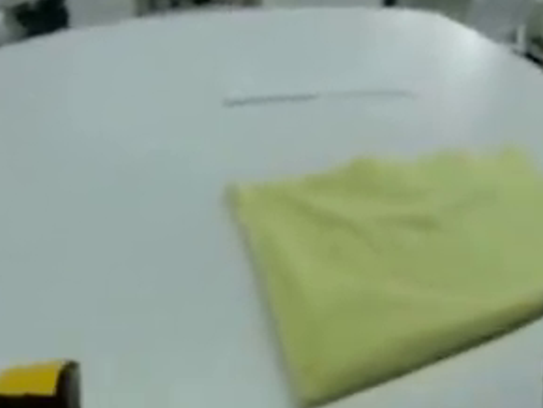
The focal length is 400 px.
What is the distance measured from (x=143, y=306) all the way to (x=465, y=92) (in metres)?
0.579

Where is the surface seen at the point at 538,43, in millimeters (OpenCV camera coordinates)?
(2286, -1402, 2681)

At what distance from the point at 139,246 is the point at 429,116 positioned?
408mm

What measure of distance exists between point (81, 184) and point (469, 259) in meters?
0.380

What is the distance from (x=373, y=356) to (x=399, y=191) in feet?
0.590

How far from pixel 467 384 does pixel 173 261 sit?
0.234m

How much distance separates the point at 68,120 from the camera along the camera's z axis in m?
0.500

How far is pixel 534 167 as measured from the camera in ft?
1.356

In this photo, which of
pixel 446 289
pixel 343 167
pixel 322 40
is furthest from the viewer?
pixel 322 40

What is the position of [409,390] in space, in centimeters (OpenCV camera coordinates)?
(8.4, 11.7, 21.9)

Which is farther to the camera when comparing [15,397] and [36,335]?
[36,335]

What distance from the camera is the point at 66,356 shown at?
235 mm

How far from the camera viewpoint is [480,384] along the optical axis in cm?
21.6

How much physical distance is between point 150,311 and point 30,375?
185 millimetres

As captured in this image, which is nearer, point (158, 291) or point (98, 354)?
point (98, 354)

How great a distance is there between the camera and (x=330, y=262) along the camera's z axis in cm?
30.2

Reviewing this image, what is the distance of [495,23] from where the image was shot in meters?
2.161

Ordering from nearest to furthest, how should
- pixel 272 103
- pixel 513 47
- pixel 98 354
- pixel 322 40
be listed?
pixel 98 354
pixel 272 103
pixel 322 40
pixel 513 47

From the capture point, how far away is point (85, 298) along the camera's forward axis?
0.901 ft

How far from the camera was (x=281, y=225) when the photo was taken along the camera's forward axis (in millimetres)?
334

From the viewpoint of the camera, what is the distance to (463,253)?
306mm

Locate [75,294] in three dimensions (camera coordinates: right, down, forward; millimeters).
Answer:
(-153, 70, 277)

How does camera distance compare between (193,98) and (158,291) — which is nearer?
(158,291)
